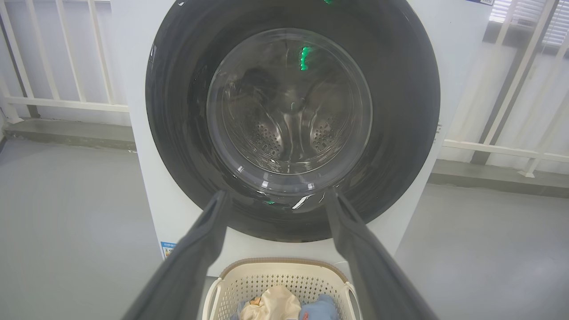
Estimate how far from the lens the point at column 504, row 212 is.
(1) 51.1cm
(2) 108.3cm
2
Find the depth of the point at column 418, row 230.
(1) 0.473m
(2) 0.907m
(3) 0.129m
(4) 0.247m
2
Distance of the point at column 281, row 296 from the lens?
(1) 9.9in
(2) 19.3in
2
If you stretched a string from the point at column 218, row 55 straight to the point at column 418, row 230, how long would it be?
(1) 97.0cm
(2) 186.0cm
1
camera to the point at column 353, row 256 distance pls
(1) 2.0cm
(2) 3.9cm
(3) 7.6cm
3
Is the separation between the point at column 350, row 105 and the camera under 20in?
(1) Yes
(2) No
1
